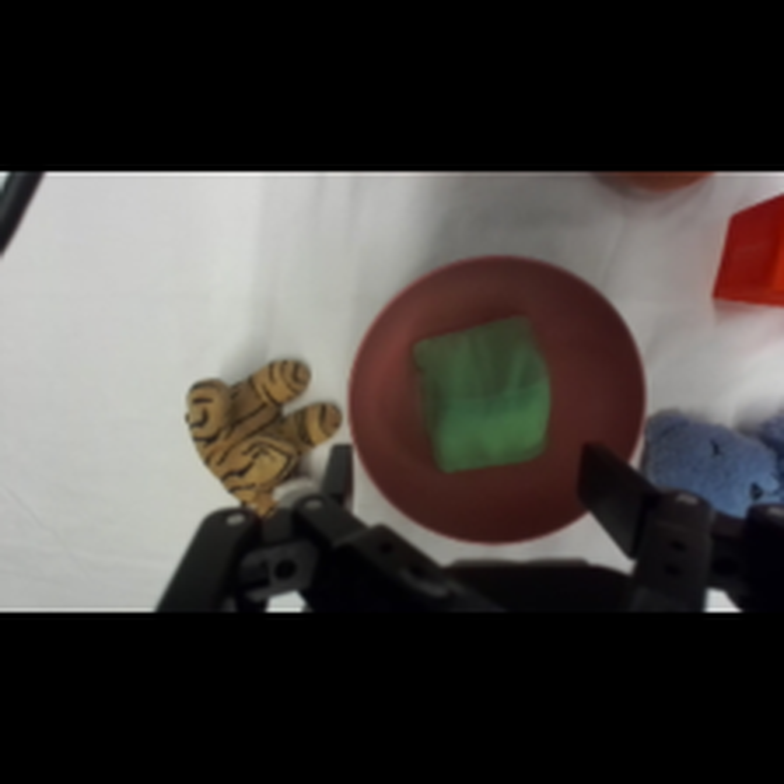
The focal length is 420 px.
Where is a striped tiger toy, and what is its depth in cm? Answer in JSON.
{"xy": [260, 425], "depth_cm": 29.1}
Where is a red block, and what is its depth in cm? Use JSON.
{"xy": [754, 250], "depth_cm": 26.4}
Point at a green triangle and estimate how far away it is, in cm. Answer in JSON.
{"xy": [484, 397], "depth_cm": 26.6}
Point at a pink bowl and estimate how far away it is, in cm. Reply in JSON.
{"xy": [393, 358], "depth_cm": 28.6}
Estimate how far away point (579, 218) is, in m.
0.294
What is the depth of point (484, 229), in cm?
29.8
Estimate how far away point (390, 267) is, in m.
0.306
